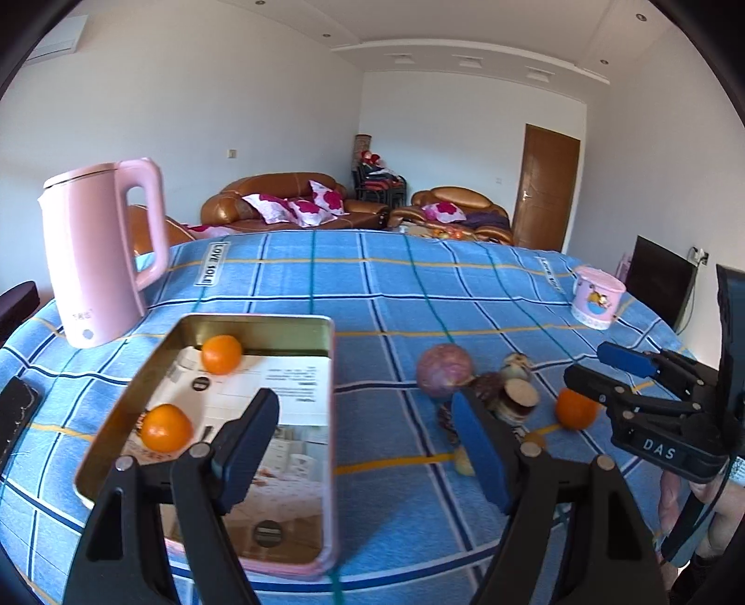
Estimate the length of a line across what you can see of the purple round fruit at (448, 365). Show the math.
Real size: about 4.7 cm
Edge pixels: (418, 386), (467, 353)
Size in the image = sqrt((467 - 418)^2 + (386 - 353)^2) = 59 px
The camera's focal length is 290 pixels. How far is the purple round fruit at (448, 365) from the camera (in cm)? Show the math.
Distance = focal length * real size / size in the image = 290 * 4.7 / 59 = 23.1 cm
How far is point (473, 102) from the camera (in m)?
3.038
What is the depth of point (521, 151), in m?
3.112
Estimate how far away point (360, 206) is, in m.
3.338
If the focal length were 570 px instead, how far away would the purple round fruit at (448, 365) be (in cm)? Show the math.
Distance = focal length * real size / size in the image = 570 * 4.7 / 59 = 45.4 cm
